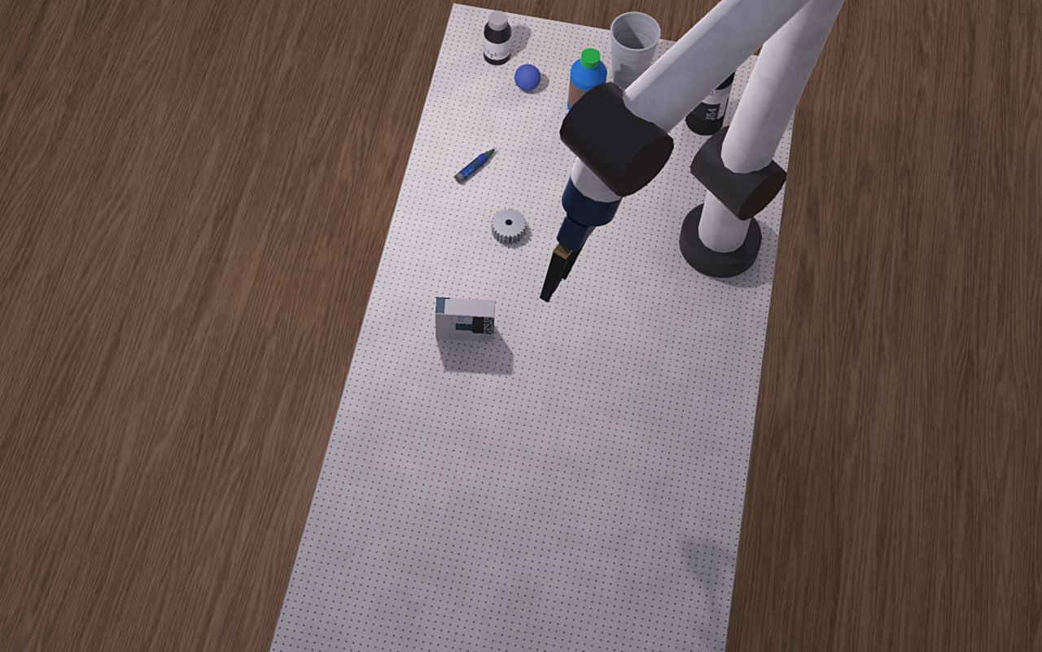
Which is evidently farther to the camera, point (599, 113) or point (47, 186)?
point (47, 186)

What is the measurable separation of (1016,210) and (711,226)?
1168mm

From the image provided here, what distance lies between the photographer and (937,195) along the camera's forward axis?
10.308 feet

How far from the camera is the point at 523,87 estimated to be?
242.8cm

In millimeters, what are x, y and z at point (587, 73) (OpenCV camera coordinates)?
(102, -387, 2343)

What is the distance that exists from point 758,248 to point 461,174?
1.529 feet

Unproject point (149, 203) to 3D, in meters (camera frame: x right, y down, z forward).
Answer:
(-0.747, -0.246, 3.064)

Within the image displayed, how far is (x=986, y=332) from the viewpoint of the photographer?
298.3 cm

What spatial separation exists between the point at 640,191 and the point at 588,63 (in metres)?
0.212

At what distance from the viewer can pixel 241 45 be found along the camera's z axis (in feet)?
10.741

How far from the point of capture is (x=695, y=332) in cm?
224.0

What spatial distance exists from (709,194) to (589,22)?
125.1 centimetres

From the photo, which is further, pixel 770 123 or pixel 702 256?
pixel 702 256

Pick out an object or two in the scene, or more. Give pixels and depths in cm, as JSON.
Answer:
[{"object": "ball", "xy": [527, 77], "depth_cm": 241.7}, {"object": "box", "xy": [465, 319], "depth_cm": 216.6}]

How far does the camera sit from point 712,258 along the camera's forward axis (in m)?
2.263

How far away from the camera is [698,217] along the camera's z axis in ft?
7.543

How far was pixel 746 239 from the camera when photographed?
2.283 m

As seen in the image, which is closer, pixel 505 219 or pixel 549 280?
pixel 549 280
